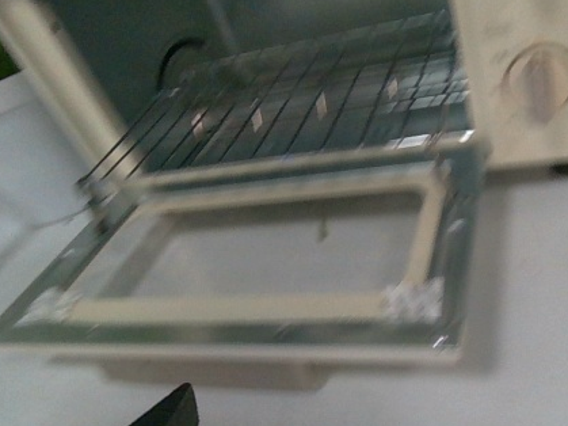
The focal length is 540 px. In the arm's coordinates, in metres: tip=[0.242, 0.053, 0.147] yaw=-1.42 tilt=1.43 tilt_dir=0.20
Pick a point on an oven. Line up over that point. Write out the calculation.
Oven: pixel (536, 40)
Where the gripper would land: below the picture
Offset right in the picture: about 0.077 m
Offset up in the picture: about 0.221 m
Picture right, in the arm's axes = (cos(yaw), sin(yaw)) = (cos(-1.42), sin(-1.42)) = (0.150, -0.989)
Picture up, in the arm's axes = (-sin(yaw), cos(yaw)) = (0.989, 0.150)
Move = offset right * picture right + offset up * picture up = 0.077 * (0.150, -0.989) + 0.221 * (0.989, 0.150) = (0.230, -0.043) m
Goal = tip + move = (0.242, 0.053) + (0.230, -0.043) = (0.472, 0.010) m
Length of the move = sqrt(0.230^2 + (-0.043)^2) = 0.234 m
Lined up to begin with (within 0.02 m)? 0.234 >= 0.02, so no
